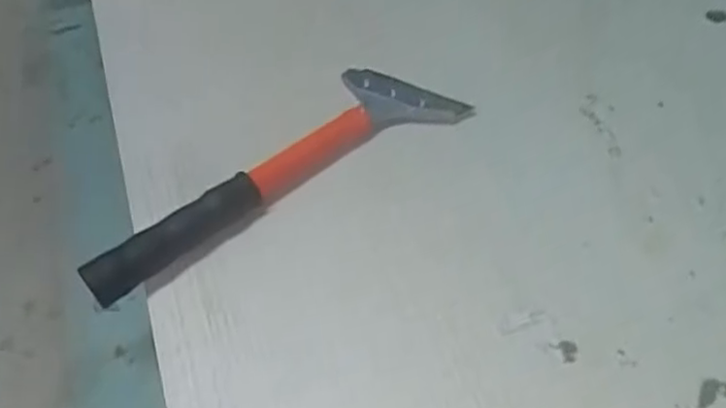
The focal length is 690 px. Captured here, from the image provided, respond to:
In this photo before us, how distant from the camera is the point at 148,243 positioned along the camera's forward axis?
42.7 cm

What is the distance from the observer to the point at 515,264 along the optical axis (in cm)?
41.2

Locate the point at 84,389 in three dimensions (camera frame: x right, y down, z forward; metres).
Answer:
(-0.182, 0.121, 0.449)

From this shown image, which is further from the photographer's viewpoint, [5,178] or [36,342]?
[5,178]

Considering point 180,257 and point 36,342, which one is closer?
point 180,257

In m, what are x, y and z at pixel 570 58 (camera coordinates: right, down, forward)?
(0.158, -0.111, 0.525)

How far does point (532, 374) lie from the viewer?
0.370 metres

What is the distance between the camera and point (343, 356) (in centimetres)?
38.9

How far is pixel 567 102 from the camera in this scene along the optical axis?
1.619 feet

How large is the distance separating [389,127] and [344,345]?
0.165m

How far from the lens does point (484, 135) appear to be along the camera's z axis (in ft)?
1.558

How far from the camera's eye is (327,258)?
1.413 ft

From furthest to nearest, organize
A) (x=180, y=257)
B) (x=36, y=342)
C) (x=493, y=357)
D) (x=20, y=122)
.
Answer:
1. (x=20, y=122)
2. (x=36, y=342)
3. (x=180, y=257)
4. (x=493, y=357)

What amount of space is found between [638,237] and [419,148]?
0.151 metres

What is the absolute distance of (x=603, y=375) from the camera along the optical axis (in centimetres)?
36.6

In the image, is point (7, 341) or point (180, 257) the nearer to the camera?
point (180, 257)

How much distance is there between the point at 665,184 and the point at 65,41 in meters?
0.605

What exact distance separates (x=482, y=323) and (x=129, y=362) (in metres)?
0.235

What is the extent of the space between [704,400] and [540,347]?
8.5cm

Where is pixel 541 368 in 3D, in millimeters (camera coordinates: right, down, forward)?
(96, 89, 372)

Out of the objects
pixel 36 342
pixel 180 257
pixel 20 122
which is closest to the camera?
pixel 180 257

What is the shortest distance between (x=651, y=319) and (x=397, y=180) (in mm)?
176

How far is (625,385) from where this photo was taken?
1.187 feet
